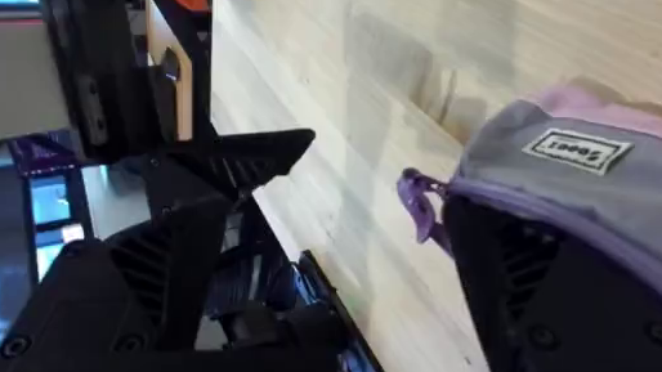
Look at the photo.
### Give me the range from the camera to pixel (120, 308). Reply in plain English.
Roughly 119 mm.

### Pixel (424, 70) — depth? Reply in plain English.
Depth: 368 mm.

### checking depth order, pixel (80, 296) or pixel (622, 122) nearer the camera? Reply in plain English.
It looks like pixel (80, 296) is nearer.

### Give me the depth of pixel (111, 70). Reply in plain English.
Roughly 259 mm from the viewpoint.

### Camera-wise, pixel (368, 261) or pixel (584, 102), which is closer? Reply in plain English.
That would be pixel (584, 102).

